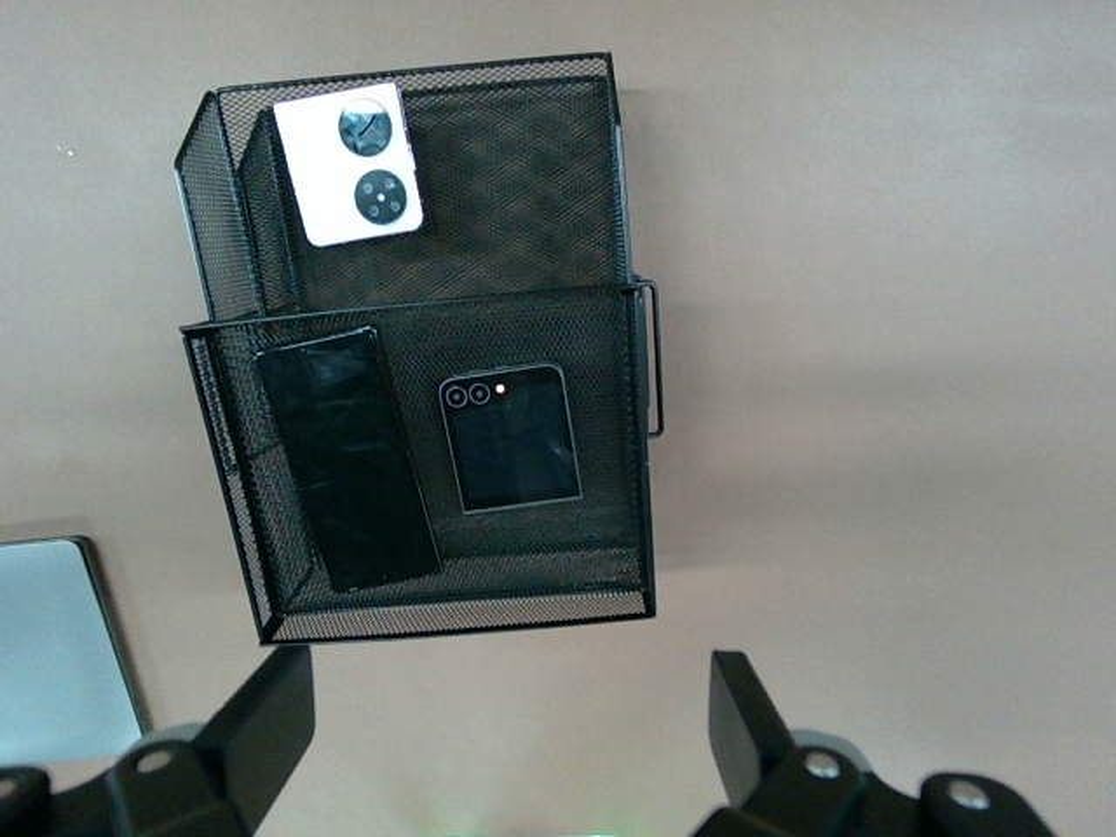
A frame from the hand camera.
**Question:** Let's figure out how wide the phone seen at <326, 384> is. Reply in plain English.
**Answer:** For the phone seen at <326, 384>, the width is 73 mm.

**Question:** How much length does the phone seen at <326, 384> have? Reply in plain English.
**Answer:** A ruler laid along the phone seen at <326, 384> would read about 158 mm.

